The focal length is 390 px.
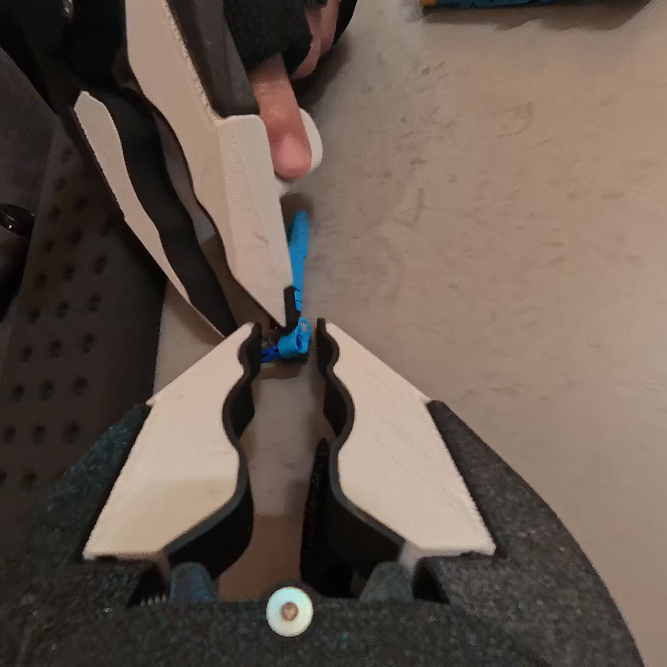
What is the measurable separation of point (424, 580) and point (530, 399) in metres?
0.081

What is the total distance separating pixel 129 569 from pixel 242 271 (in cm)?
9.0

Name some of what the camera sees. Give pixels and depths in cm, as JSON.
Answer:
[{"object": "small blue connector", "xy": [294, 342], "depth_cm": 14.2}]

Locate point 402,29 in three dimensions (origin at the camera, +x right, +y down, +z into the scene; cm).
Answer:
(3.0, -13.7, 19.3)

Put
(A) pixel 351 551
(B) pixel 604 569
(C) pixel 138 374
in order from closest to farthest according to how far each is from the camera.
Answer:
(A) pixel 351 551 < (B) pixel 604 569 < (C) pixel 138 374

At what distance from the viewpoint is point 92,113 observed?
5.38 inches

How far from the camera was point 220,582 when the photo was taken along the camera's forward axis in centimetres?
13.7

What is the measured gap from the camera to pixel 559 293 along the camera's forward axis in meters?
0.133

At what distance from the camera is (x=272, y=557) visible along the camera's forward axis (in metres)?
0.134

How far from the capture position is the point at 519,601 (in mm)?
56

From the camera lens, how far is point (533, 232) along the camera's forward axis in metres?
0.142

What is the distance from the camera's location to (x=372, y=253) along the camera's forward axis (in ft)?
0.529

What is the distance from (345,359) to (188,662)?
0.258 ft

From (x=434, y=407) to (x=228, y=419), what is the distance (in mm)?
49

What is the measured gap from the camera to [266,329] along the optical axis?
166mm

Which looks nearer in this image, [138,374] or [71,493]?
[71,493]

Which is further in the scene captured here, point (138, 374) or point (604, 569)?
point (138, 374)

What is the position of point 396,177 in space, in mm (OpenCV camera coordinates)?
(24, -63, 169)
